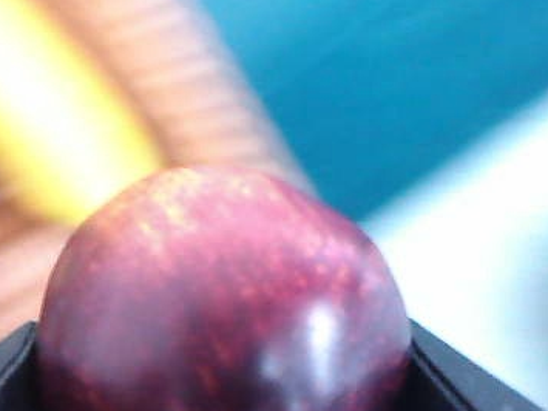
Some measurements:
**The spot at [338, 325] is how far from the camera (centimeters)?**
About 10.2 cm.

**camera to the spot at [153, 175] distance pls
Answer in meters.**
Its depth is about 0.123 m.

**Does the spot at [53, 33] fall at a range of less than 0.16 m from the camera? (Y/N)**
N.

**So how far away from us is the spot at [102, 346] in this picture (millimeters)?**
The camera is 101 mm from the spot at [102, 346].

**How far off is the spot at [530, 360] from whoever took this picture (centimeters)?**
Looks like 31.2 cm.

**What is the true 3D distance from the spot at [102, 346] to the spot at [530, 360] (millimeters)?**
Straight line: 253 mm.

